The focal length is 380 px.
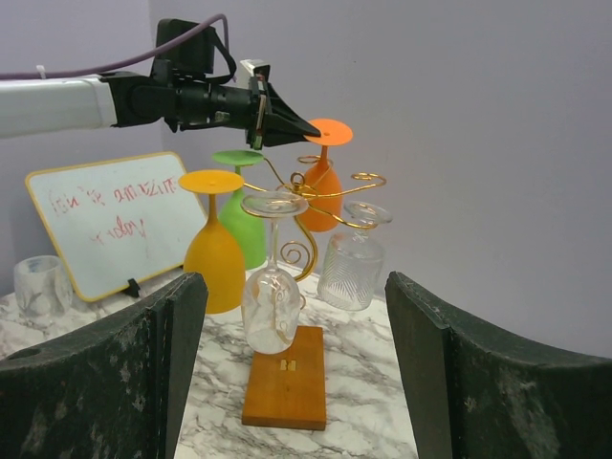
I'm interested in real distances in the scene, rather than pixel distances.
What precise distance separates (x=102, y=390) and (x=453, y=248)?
0.770m

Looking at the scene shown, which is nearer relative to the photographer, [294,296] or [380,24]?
[294,296]

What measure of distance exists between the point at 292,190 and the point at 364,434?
0.362 m

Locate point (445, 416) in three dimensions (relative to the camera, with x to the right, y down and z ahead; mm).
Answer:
(31, 41, 83)

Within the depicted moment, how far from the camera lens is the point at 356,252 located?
16.55 inches

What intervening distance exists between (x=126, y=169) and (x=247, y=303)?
23.95 inches

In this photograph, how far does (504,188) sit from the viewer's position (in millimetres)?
682

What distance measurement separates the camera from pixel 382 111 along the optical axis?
73.4cm

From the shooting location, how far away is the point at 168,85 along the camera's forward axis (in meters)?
0.474

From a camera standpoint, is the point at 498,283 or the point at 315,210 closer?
the point at 315,210

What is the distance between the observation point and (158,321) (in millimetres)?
102

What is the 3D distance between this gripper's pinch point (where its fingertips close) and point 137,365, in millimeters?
70

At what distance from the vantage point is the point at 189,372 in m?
0.128

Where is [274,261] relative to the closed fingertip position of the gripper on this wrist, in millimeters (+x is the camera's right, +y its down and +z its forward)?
(-32, 13, 269)

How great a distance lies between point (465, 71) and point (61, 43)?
81.1cm

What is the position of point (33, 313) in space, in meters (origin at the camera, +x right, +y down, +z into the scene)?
(-0.466, 0.137, 0.627)

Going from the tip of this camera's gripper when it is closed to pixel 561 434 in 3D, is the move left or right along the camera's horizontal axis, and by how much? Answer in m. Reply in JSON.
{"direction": "right", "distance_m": 0.040}

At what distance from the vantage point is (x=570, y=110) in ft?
1.958

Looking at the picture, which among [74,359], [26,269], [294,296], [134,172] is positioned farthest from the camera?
[134,172]

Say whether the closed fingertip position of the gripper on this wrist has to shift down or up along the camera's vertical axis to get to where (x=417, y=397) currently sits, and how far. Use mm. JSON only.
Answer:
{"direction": "down", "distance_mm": 28}

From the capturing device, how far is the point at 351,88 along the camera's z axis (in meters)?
0.746

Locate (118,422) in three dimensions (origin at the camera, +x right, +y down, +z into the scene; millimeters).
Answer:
(-42, 42, 81)

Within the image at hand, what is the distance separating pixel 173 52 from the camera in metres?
0.465

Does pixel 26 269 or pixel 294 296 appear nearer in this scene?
pixel 294 296

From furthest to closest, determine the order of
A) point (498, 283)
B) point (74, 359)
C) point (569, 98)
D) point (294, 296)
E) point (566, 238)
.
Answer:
point (498, 283) > point (566, 238) > point (569, 98) > point (294, 296) > point (74, 359)

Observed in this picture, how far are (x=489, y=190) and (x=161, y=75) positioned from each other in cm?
58.2

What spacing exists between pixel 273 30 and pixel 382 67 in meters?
0.253
